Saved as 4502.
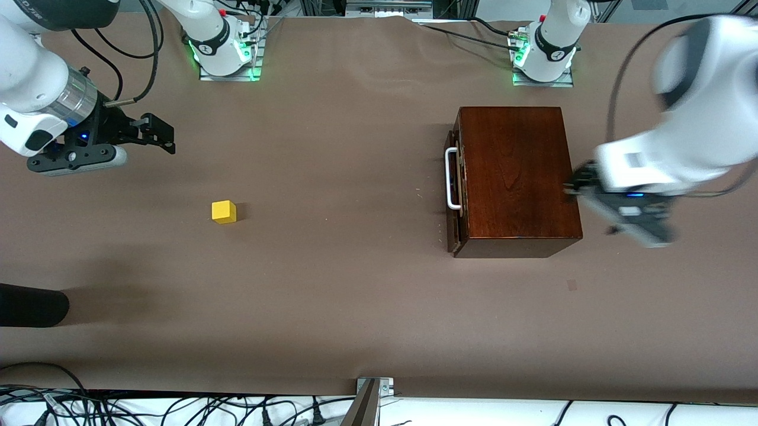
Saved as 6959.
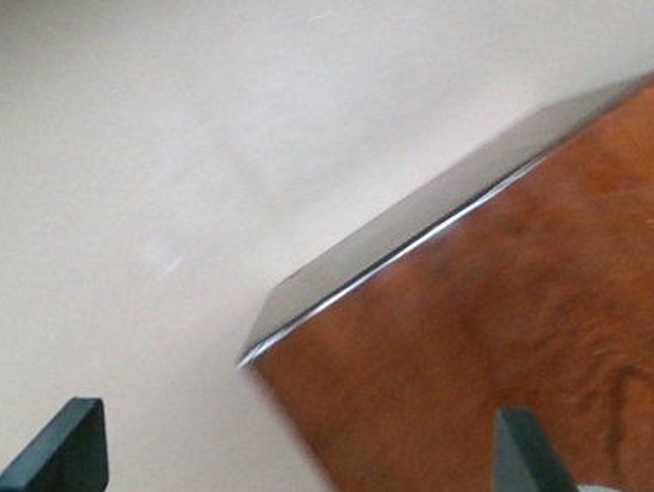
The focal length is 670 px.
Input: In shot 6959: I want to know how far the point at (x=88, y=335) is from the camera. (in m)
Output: Estimated at 0.543 meters.
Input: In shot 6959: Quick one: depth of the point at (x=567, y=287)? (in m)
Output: The camera is 0.333 meters from the point at (x=567, y=287).
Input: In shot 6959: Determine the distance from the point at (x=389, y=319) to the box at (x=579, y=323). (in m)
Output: About 0.095 meters, straight-line.
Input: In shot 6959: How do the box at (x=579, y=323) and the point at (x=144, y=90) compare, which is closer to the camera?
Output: Looks like the box at (x=579, y=323).
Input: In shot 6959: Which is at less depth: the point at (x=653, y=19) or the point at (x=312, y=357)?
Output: The point at (x=312, y=357), by the look of it.
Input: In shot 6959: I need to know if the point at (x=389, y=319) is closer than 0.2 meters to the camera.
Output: no
